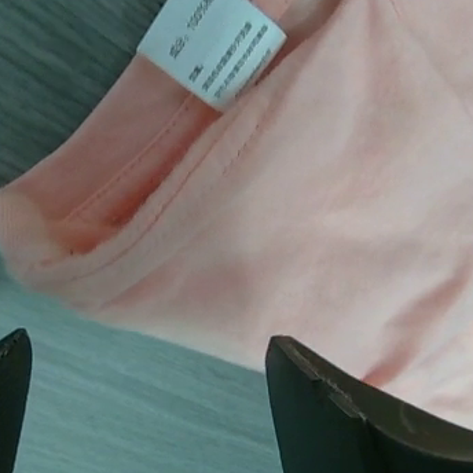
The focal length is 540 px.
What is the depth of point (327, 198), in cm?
17.0
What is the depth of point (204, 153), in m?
0.15
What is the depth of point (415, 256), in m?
0.19
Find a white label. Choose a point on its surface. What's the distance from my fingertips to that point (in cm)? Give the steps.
Where the fingertips would meet: pixel (152, 345), depth ≈ 14.9 cm
White label: pixel (211, 32), depth ≈ 13.2 cm
Ahead = object depth - fingertip depth = 13.2 - 14.9 = -1.7 cm
Right of the fingertips ≈ 1.5 cm
Down from the fingertips ≈ -7.9 cm
Straight-line distance = √(ahead² + right² + down²) = √((-1.7)² + 1.5² + (-7.9)²) = 8.2 cm
